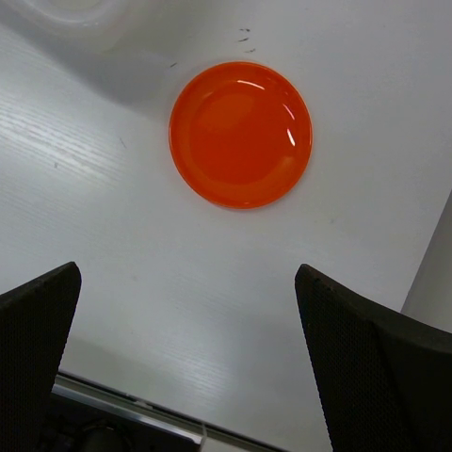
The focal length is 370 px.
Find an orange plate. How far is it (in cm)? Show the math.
Location: (240, 121)
Endpoints: (240, 62), (240, 208)
Size in the image = 208 - 62 = 146 px
Actual size ≈ 15.0 cm
Depth = focal length · actual size / size in the image = 370 · 15.0 / 146 = 38.0 cm
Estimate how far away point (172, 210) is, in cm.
39.1
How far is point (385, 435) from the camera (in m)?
0.077
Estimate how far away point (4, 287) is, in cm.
37.5
